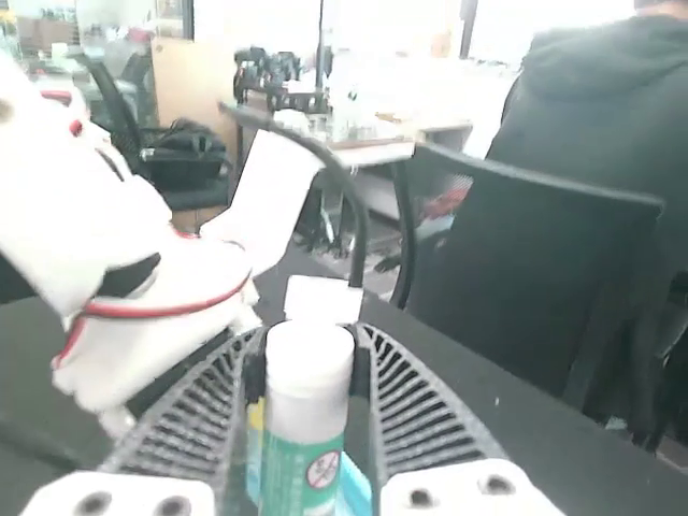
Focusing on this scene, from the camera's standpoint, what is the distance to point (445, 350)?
551mm

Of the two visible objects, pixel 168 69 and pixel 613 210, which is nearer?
pixel 613 210

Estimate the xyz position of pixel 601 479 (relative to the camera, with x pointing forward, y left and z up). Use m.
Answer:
(0.407, -0.221, -0.189)

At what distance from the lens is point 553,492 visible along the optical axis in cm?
39.3

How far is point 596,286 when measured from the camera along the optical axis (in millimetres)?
682

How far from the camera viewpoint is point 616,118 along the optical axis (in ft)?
2.224

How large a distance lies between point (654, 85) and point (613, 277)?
262mm

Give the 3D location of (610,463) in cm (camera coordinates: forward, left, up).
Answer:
(42.3, -23.7, -18.3)

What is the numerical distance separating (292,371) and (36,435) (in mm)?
401

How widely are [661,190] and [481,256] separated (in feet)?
0.859

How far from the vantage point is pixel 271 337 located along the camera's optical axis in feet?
0.401

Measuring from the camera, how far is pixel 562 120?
73.6 centimetres

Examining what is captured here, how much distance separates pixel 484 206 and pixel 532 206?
0.080 m

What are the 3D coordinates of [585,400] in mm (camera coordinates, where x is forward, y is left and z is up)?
(735, -373, -221)

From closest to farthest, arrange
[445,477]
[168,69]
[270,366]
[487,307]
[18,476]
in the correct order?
[445,477]
[270,366]
[18,476]
[487,307]
[168,69]

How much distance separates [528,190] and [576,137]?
112 mm

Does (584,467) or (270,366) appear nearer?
(270,366)

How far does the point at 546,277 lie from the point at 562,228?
0.267ft

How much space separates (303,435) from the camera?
4.84 inches

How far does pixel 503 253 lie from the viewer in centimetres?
76.8

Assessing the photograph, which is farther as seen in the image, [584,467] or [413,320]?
[413,320]

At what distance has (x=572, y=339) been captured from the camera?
2.372 ft

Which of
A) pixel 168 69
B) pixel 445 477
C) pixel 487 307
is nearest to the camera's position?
pixel 445 477
